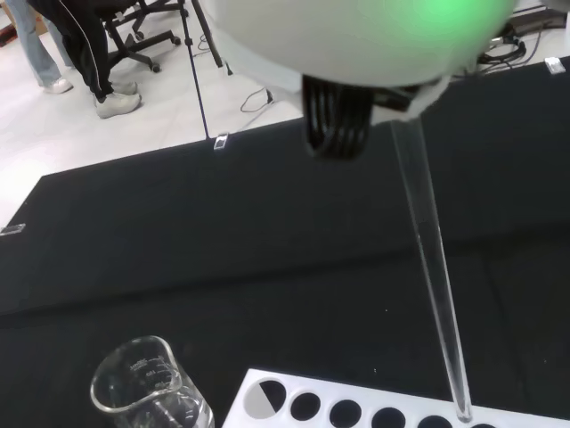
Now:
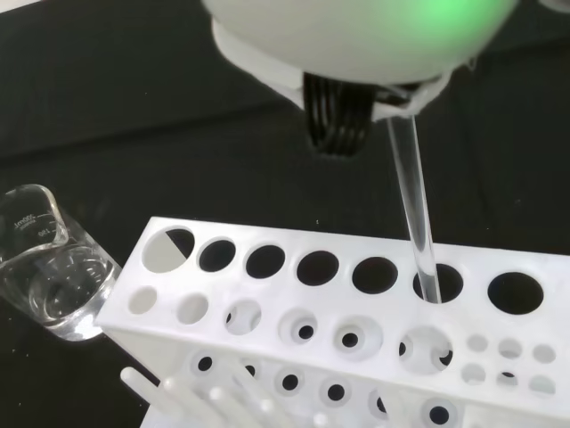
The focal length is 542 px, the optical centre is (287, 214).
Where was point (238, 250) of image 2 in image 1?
[322, 402]
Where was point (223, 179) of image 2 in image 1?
[291, 327]
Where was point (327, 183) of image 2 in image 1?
[381, 336]
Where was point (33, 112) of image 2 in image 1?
[125, 258]
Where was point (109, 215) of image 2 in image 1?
[194, 355]
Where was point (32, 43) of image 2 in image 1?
[122, 195]
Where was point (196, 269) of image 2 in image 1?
[289, 417]
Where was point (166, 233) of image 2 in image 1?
[260, 384]
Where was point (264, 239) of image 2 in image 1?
[343, 394]
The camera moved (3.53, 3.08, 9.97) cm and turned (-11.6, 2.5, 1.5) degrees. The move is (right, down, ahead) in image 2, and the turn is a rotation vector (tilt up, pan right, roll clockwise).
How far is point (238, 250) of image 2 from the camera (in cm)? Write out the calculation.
Same point in image 1: (322, 402)
Lens distortion: small
With the camera's turn undone = (322, 402) rotated by (11.6, -2.5, -1.5) degrees = (300, 285)
Disparity in x = 300 − 238 = 62 px
Pixels from centre = 300 − 287 = 13 px
Depth = (focal length × move right − pixels from centre × move ahead) / disparity = (542 × 3.53 − 13 × 9.97) / 62 = (1913.26 − 129.61) / 62 = 1783.65 / 62 = 28.8 cm
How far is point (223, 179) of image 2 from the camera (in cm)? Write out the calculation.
Same point in image 1: (291, 327)
Lens distortion: small
With the camera's turn undone = (291, 327) rotated by (11.6, -2.5, -1.5) degrees = (269, 216)
Disparity in x = 269 − 223 = 46 px
Pixels from centre = 269 − 287 = -18 px
Depth = (focal length × move right − pixels from centre × move ahead) / disparity = (542 × 3.53 − (-18) × 9.97) / 46 = (1913.26 − (-179.46)) / 46 = 2092.72 / 46 = 45.5 cm
